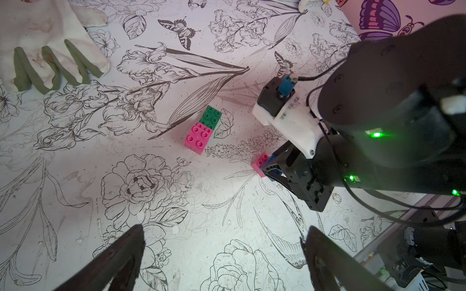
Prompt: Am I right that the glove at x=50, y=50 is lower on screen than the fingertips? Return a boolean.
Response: false

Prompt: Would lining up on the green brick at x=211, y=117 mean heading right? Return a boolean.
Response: false

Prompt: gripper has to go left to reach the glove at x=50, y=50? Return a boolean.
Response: true

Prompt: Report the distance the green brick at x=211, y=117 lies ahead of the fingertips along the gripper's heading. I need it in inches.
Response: 9.1 inches

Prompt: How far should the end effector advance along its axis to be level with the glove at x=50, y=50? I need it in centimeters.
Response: 25.4 centimeters

